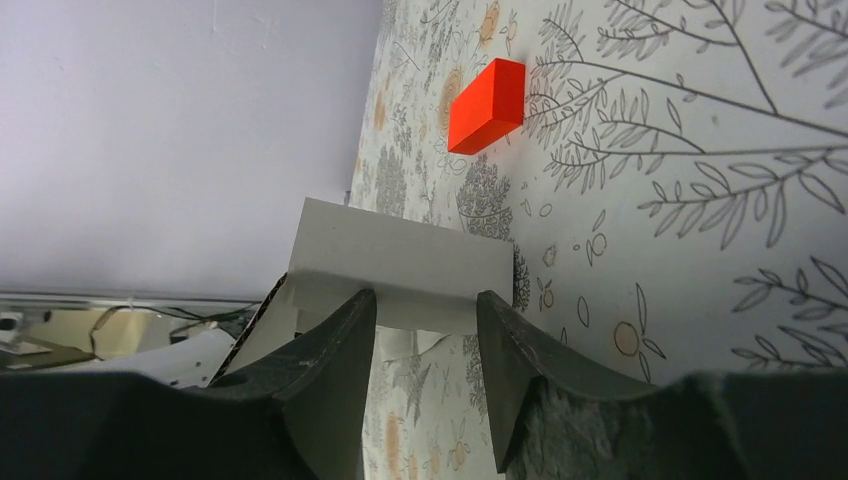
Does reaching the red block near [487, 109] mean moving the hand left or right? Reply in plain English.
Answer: The red block near [487, 109] is positioned to the gripper's right.
